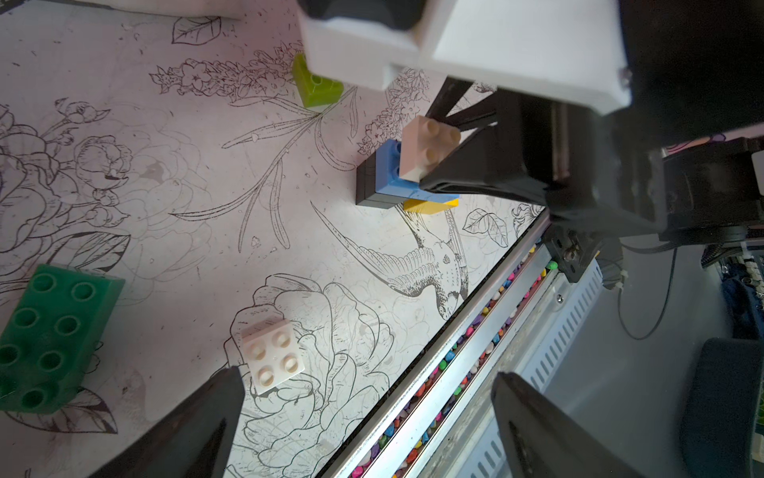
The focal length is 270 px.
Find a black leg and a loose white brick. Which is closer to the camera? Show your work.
Black leg: at (367, 186), depth ≈ 21.2 cm
Loose white brick: at (273, 357), depth ≈ 17.1 cm
Comparison: 17.1 < 21.2
Closer: loose white brick
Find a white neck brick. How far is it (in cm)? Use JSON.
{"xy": [430, 144], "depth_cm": 15.8}
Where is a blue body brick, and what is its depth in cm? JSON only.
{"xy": [388, 170], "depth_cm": 18.2}
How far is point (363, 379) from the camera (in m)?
0.215
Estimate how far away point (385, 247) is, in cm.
23.8
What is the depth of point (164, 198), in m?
0.176
